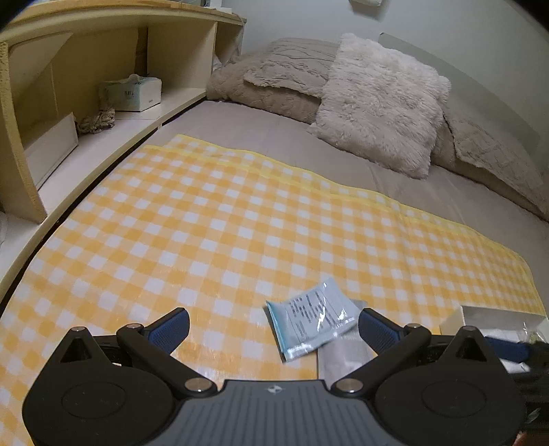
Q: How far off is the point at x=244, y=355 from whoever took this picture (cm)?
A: 23 centimetres
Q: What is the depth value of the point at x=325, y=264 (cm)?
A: 34 centimetres
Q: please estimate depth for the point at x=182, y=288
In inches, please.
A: 10 inches
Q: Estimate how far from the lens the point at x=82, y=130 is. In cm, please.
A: 39 centimetres
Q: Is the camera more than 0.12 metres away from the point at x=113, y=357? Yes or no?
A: No
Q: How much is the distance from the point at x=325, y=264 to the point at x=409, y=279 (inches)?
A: 6 inches
